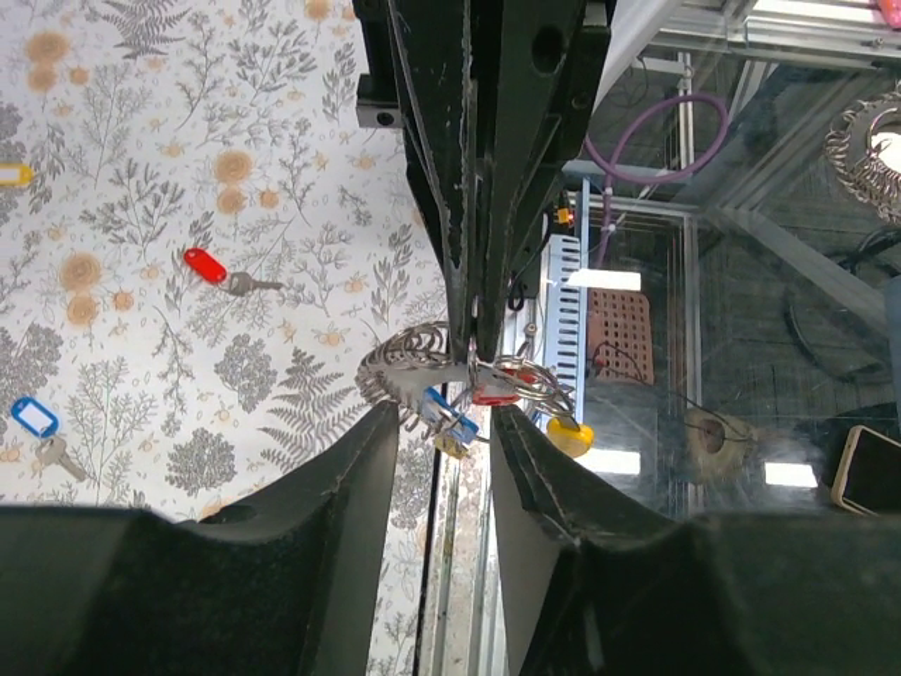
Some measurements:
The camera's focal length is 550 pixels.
Held up as a printed transparency and seen from its reverse side, which side of the metal key at (240, 285) would the blue-tagged key at (432, 409) be on, right or left? Answer: left
Assuming the blue-tagged key at (432, 409) and the metal key at (240, 285) were identical in real size, which would cover fewer pixels, the metal key at (240, 285) or the blue-tagged key at (432, 409)? Answer: the metal key
Suppose the metal key at (240, 285) gets bumped rightward in the photo. Does that move it toward the centre? Answer: yes
